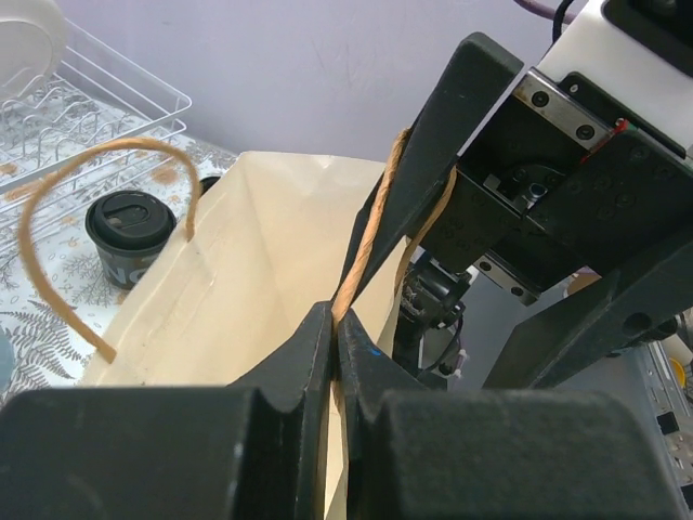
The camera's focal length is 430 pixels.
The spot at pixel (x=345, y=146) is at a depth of 0.73 m.
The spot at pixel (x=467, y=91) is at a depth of 0.14 m.
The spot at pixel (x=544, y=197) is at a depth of 0.17 m.
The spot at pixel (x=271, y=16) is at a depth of 0.61 m.
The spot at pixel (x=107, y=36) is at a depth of 0.68 m.
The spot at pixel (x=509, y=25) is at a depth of 0.56 m.
